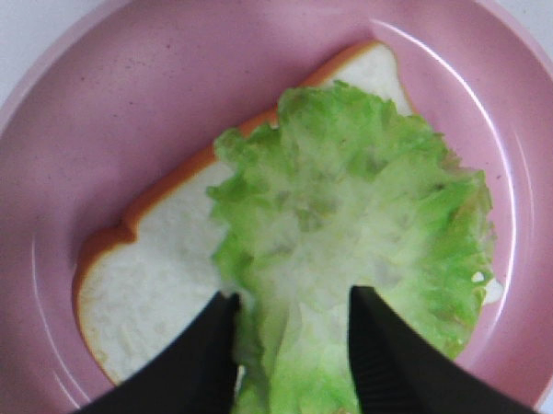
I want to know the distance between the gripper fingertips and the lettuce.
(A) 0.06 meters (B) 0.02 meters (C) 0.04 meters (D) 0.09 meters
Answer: (C) 0.04 meters
